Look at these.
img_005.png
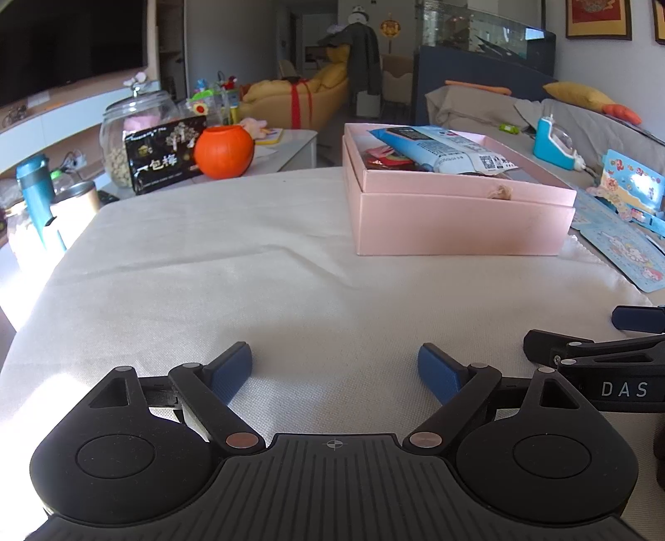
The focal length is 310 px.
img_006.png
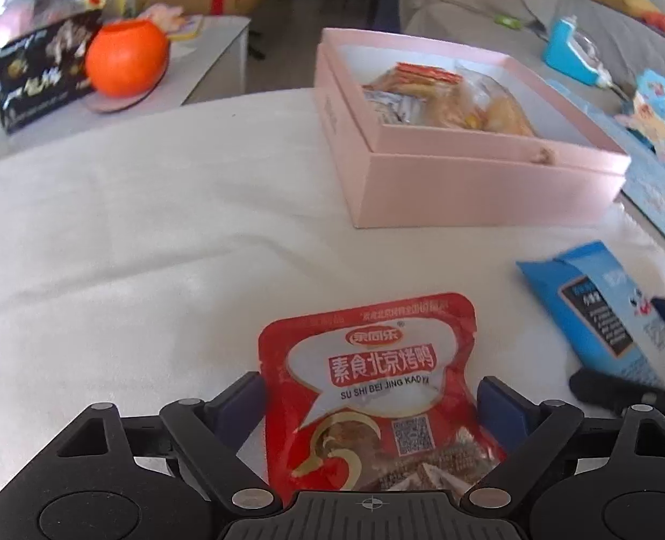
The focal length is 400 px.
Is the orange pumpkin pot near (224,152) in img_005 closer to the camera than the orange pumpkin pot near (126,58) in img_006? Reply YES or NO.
NO
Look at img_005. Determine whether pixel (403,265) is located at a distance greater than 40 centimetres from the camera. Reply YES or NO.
NO
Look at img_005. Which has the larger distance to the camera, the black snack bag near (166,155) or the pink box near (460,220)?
the black snack bag
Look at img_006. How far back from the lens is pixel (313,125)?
approx. 30.8 centimetres
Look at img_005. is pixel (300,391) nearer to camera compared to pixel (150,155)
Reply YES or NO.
YES
